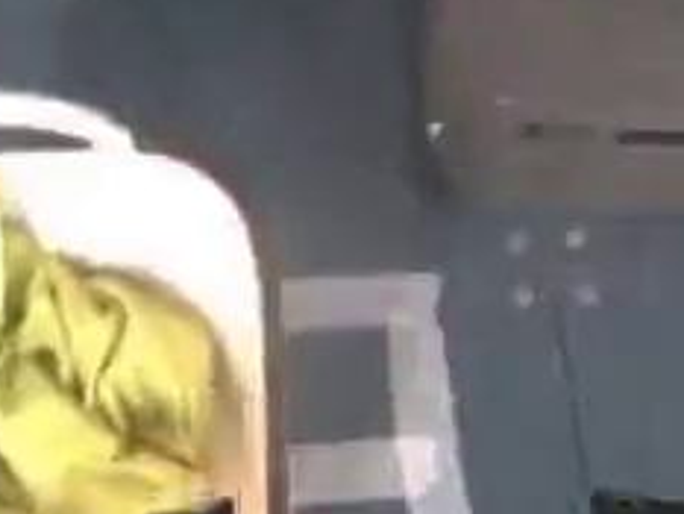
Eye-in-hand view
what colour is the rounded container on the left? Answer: white
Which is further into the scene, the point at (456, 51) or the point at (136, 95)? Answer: point at (136, 95)
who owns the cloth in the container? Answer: Can't tell who owns the cloth from a photo.
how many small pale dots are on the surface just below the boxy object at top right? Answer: four
